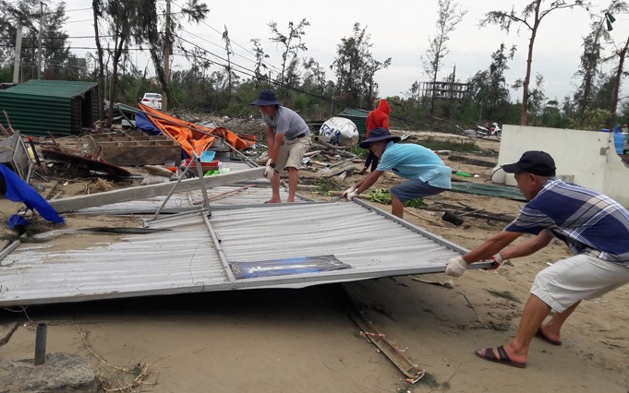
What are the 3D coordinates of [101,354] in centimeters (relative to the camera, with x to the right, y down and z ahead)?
(-124, 92, 300)

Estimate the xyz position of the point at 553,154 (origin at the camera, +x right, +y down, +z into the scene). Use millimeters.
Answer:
(5092, -898, 11236)

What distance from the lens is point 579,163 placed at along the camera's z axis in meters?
10.8

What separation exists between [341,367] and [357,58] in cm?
3564

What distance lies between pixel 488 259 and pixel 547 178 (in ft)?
2.39

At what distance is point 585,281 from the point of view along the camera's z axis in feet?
10.6

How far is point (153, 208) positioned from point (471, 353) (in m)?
4.56

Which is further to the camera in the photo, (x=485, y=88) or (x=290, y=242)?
(x=485, y=88)

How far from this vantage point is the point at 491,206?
1006cm

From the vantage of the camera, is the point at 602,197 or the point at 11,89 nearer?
the point at 602,197

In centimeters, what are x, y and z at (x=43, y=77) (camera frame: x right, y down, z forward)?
(-1613, -713, 3039)

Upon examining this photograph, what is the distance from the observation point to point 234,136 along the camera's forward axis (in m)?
13.2

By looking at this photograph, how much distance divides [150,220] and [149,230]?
0.63 metres

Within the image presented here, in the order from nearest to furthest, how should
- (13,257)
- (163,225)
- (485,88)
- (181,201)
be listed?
(13,257), (163,225), (181,201), (485,88)

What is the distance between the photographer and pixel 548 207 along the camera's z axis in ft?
10.4

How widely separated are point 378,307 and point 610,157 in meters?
8.49

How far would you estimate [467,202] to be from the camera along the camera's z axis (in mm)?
10354

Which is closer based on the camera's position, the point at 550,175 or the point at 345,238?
the point at 550,175

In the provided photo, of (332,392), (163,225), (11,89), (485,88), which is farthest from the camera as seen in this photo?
(485,88)

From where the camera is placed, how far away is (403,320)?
13.1 ft

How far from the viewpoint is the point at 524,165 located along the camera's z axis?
3.33 m

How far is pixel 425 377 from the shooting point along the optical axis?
315cm

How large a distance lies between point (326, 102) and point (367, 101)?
3.67 meters
